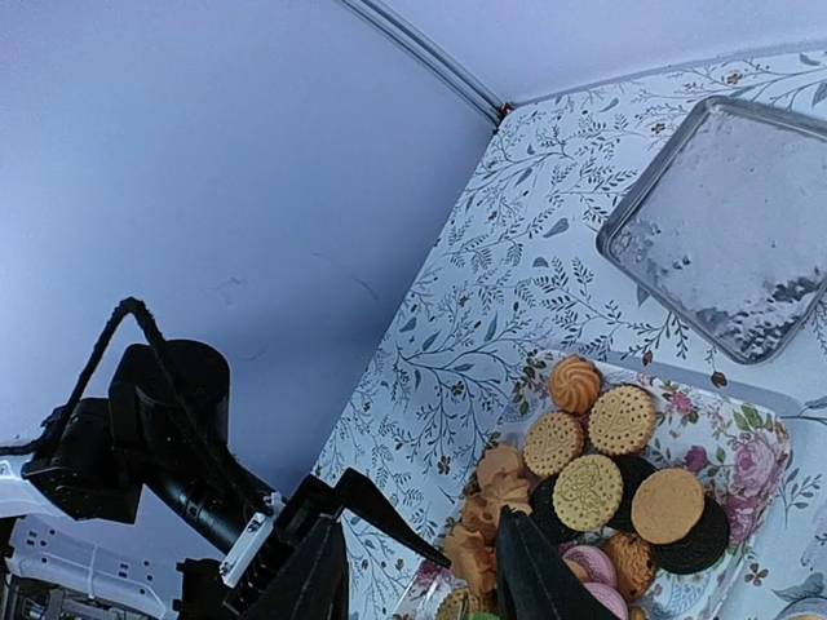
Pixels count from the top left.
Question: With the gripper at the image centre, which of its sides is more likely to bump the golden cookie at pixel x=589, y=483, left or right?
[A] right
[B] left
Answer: [A]

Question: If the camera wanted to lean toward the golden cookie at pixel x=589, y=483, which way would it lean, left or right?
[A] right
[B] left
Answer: [A]

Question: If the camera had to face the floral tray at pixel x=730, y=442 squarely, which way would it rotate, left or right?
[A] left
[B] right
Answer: [B]

